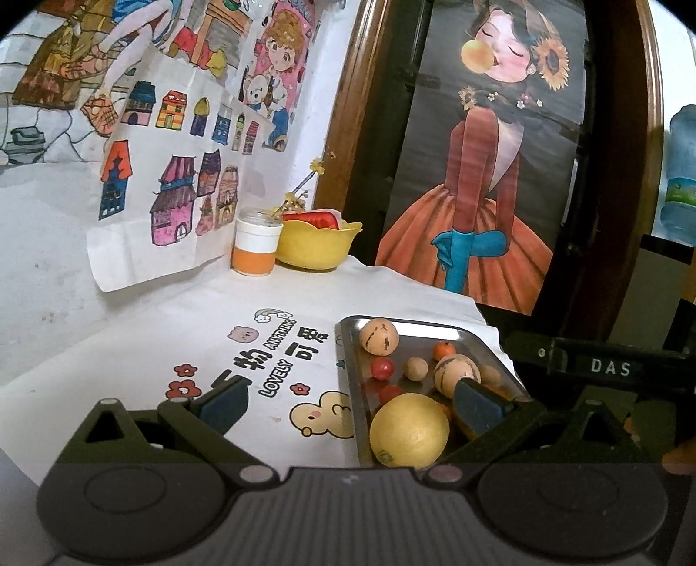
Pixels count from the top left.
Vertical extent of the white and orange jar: 10 cm.
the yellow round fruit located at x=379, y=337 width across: 4 cm.
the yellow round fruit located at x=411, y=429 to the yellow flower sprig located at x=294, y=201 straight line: 49 cm.
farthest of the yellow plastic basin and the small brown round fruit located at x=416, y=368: The yellow plastic basin.
